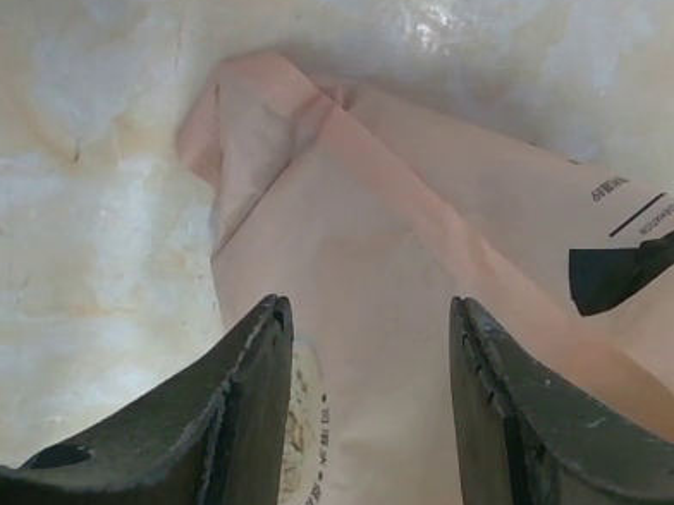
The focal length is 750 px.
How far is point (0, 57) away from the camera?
0.611ft

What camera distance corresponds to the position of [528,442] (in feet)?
0.266

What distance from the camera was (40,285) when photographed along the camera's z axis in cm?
22.0

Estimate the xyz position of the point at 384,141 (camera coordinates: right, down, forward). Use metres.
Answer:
(0.012, -0.028, 0.185)

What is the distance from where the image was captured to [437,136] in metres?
0.189

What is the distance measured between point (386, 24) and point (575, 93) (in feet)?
0.224

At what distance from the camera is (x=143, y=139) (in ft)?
0.673

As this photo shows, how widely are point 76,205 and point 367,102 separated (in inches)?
3.38

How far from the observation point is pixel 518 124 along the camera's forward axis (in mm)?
231

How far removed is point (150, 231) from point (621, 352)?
0.135 meters

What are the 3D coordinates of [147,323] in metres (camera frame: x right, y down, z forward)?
(-0.059, 0.022, 0.235)

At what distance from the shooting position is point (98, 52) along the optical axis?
191mm

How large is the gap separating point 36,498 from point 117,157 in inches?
6.83

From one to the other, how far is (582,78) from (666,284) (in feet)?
0.306

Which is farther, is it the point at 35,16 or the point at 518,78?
the point at 518,78

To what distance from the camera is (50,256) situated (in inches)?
8.51

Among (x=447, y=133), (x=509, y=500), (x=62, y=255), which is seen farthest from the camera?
(x=62, y=255)

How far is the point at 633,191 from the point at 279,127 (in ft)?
0.297

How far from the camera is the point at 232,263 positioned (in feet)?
0.666

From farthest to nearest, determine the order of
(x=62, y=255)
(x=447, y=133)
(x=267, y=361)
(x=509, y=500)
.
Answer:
(x=62, y=255) > (x=447, y=133) > (x=267, y=361) > (x=509, y=500)

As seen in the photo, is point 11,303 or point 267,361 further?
point 11,303

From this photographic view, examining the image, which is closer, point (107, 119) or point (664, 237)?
point (664, 237)

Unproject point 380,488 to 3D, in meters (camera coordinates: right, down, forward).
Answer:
(0.010, 0.050, 0.161)
